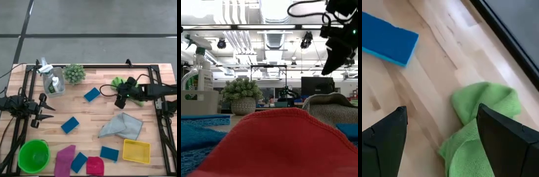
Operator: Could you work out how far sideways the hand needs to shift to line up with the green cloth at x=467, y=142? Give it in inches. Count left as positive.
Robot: -1.4
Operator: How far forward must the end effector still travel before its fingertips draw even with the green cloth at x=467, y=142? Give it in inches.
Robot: 2.5
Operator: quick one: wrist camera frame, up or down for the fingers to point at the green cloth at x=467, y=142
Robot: down
